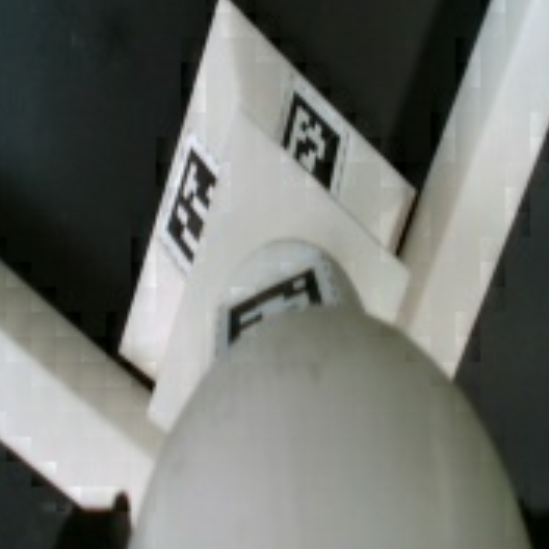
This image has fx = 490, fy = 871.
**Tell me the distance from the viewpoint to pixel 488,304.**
20.5 cm

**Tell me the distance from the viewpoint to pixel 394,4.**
18.7 cm

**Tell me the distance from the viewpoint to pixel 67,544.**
7.7 cm

